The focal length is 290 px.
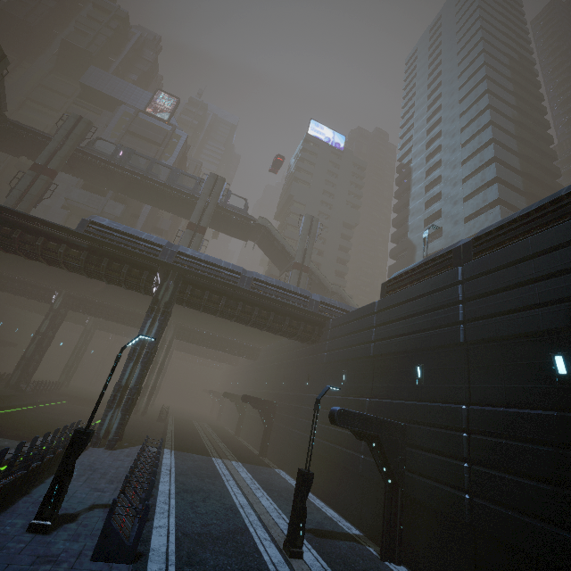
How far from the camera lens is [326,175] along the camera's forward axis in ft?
213

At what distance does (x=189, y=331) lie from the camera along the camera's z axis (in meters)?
39.3

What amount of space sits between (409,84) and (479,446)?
71963 mm

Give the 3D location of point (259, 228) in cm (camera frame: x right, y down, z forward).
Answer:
(-381, -820, 4134)

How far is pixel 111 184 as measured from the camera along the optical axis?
37562mm

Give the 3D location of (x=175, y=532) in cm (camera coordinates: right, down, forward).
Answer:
(-362, 810, 938)

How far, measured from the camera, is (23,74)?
59844mm

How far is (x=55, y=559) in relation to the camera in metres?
6.79

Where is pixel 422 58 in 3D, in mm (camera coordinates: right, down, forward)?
(27387, -45407, 57094)

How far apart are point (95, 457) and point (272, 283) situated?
50.2ft

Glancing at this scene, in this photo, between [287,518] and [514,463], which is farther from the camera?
[287,518]

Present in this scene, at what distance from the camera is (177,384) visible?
71.2 m

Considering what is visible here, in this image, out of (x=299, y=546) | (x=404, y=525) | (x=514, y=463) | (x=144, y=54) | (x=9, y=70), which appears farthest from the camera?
(x=144, y=54)

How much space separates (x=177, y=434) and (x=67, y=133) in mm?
35000

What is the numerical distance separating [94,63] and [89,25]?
29.1ft

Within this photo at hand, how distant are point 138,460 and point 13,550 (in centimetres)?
608

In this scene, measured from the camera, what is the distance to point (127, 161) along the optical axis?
36.0 meters

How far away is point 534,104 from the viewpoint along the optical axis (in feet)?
132

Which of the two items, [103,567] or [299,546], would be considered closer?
[103,567]

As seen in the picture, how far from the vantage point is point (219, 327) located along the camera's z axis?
36219mm

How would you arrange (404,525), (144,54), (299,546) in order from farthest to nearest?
1. (144,54)
2. (404,525)
3. (299,546)

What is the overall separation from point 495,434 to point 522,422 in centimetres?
103

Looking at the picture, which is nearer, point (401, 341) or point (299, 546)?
point (299, 546)
